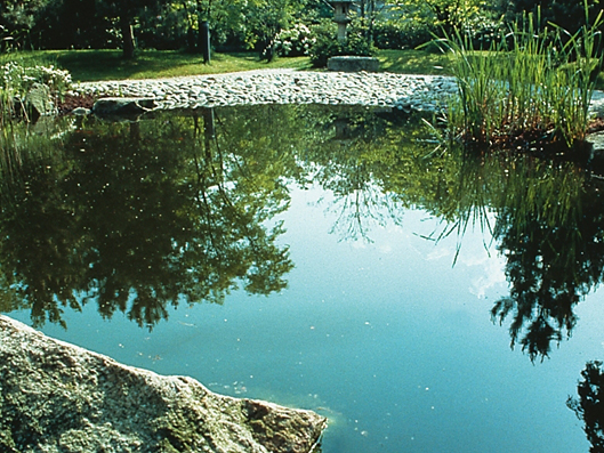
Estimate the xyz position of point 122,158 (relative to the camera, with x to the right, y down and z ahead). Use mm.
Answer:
(-2276, -871, 8672)

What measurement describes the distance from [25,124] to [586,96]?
849 cm

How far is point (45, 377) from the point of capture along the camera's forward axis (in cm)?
252

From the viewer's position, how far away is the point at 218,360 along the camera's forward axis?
3.59 metres

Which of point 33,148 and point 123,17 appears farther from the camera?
point 123,17

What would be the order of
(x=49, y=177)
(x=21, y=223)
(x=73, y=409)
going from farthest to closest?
(x=49, y=177)
(x=21, y=223)
(x=73, y=409)

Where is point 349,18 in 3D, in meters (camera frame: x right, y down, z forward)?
(1.30, -5.61, 18.19)

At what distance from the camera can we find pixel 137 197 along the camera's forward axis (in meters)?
6.75

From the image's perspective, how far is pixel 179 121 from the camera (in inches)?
460

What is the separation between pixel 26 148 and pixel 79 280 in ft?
16.9

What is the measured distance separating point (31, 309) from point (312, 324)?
175 centimetres

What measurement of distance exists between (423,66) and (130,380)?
49.7ft

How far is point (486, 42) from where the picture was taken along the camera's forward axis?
62.6ft

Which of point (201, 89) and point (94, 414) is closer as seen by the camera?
point (94, 414)

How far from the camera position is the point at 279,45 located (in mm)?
20235

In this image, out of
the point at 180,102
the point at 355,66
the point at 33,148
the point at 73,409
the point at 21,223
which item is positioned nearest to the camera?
the point at 73,409

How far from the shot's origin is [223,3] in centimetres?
1786

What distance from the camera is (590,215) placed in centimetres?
624

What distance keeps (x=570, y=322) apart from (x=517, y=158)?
15.7ft

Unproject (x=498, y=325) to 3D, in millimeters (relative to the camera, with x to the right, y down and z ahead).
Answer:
(1208, 611, 4084)

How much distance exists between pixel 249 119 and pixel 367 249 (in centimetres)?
696

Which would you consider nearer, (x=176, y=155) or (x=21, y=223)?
(x=21, y=223)

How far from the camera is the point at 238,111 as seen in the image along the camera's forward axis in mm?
12883
